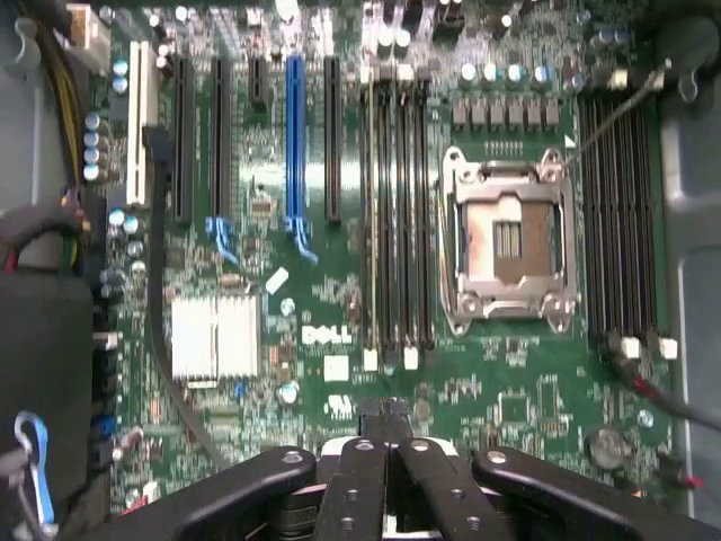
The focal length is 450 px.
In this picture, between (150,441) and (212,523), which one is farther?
(150,441)

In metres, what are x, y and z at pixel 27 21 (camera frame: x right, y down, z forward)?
(-0.150, -0.115, 0.199)

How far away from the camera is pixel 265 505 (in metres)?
0.093

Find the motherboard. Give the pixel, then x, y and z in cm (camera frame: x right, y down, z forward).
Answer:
(283,327), at (-4.1, 2.8, 24.0)

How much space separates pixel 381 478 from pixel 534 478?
32 mm

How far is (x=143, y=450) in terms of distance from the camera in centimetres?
23.4

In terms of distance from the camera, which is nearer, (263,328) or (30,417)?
(30,417)

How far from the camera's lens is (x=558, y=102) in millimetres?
251

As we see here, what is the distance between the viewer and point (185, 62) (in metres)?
0.239

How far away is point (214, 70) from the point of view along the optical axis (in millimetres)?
239

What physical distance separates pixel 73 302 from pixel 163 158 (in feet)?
0.270

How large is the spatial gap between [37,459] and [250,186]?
0.508ft

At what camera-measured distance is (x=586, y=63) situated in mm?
253

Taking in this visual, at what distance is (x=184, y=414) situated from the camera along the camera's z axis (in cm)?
22.8

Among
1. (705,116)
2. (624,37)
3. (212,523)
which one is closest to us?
(212,523)

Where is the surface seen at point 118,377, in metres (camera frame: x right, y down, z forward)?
(-0.129, 0.054, 0.236)

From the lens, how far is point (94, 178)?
0.234 metres

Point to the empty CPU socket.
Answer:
[507, 241]

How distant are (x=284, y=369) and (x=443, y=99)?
0.569ft
